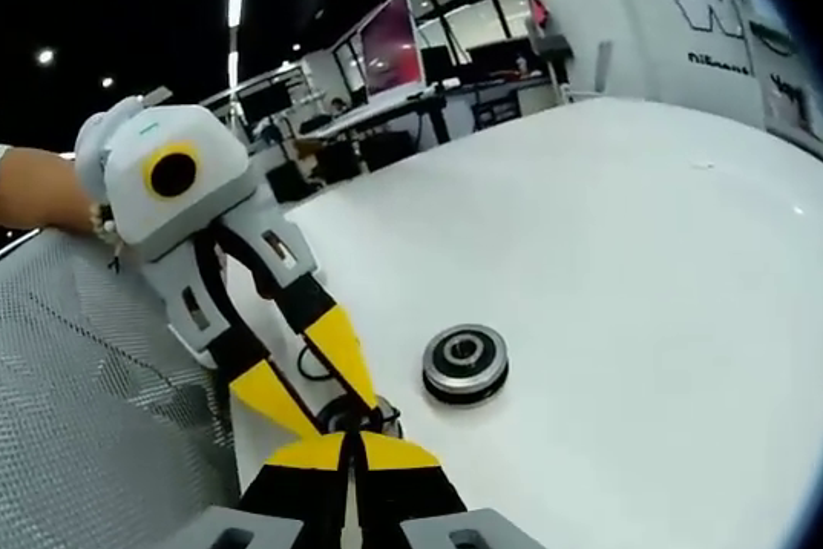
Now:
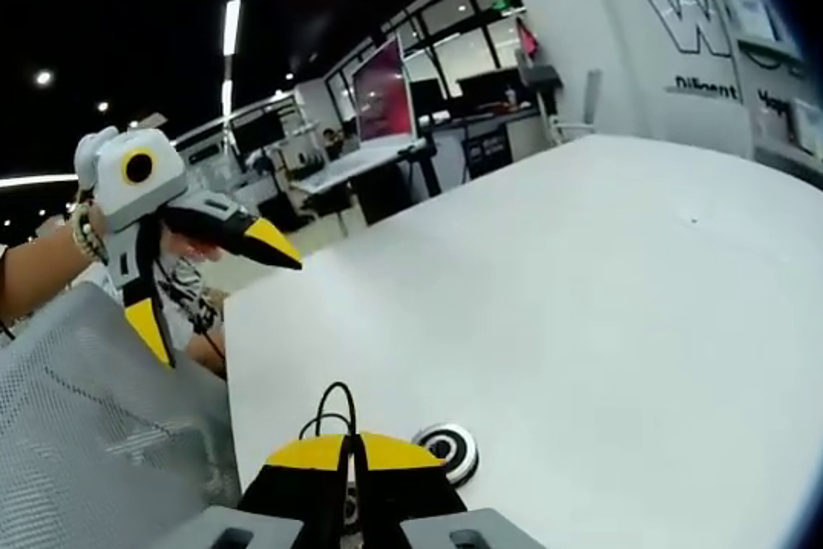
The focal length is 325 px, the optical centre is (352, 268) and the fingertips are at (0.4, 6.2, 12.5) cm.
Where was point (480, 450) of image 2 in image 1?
[510, 357]
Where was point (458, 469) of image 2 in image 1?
[484, 372]
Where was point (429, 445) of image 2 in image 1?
[450, 346]
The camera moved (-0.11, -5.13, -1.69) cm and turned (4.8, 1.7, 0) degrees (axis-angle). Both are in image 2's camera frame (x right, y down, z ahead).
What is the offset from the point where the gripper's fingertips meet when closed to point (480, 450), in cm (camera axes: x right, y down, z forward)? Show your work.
Match in image 1: (510, 357)
Lens distortion: too large to triangulate
Depth by eye ≈ 16.7 cm
Right of the camera ≈ 7.9 cm
Down from the camera ≈ 11.2 cm
Offset = (right, down, depth) - fingertips = (7.9, 11.2, 16.7) - (0.4, 6.2, 12.5) = (7.5, 5.0, 4.2) cm
If I closed now, would that point be between the fingertips? no
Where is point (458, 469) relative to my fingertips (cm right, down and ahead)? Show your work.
Match in image 1: (484, 372)
Lens distortion: too large to triangulate
Depth by eye ≈ 14.7 cm
Right of the camera ≈ 5.8 cm
Down from the camera ≈ 11.0 cm
Offset = (right, down, depth) - fingertips = (5.8, 11.0, 14.7) - (0.4, 6.2, 12.5) = (5.4, 4.8, 2.2) cm
If I closed now, would that point be between the fingertips? no
